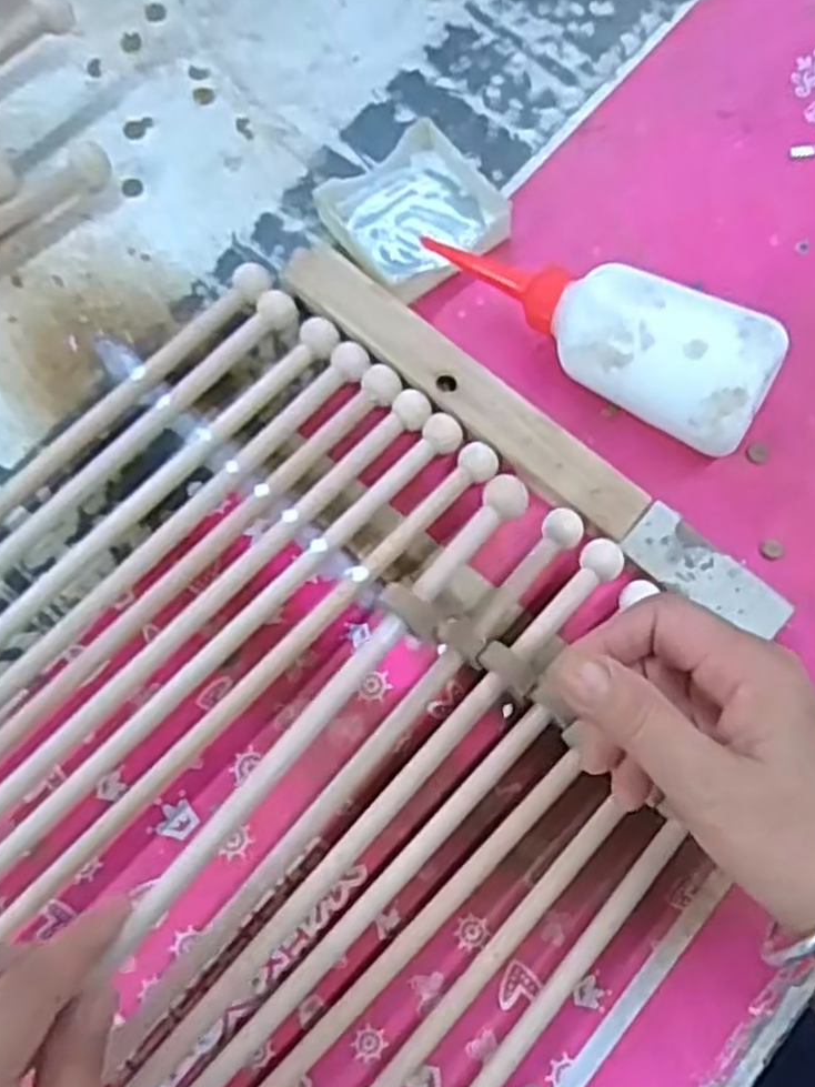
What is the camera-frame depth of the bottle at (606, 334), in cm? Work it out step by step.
Edges: (423, 237), (756, 417)
Actual span across the line of sight ≈ 17.8 cm
Span in the image = √((756 − 423)² + (417 − 237)²) = 379 px
Focal length ≈ 880 px
Depth = focal length × actual span / span in the image = 880 × 17.8 / 379 = 41.3 cm
